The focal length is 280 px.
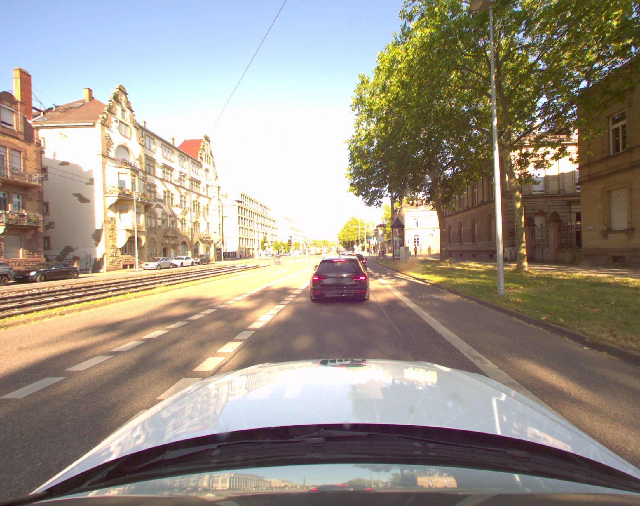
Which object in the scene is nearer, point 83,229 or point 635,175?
point 635,175

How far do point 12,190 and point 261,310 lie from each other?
2893cm

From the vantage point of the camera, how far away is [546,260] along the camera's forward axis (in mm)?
18729

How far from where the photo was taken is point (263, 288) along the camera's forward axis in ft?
40.2

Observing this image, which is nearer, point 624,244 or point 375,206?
point 624,244

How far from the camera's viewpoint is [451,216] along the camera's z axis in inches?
1382

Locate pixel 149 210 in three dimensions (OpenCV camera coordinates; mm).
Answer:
(-22992, -5739, 40382)

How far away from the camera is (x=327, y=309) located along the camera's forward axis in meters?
7.65

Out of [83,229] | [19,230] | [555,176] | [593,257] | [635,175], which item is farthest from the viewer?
[83,229]

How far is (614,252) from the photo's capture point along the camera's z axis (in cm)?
1344

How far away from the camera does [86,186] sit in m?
32.6

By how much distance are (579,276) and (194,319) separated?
13196 millimetres

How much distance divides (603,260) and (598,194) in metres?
3.50

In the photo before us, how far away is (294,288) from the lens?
12.2m

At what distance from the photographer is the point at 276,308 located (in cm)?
800

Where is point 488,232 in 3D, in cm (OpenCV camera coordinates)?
(1620, -189, 2603)

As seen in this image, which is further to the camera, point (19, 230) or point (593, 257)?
point (19, 230)

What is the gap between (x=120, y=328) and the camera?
621 centimetres

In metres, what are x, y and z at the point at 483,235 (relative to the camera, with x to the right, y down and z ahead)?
(16.33, -1.72, 26.99)

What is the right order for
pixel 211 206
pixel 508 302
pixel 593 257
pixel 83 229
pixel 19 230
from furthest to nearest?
pixel 211 206, pixel 83 229, pixel 19 230, pixel 593 257, pixel 508 302

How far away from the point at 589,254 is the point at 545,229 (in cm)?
413

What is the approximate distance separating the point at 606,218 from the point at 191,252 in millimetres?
52010

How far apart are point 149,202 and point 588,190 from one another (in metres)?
43.7
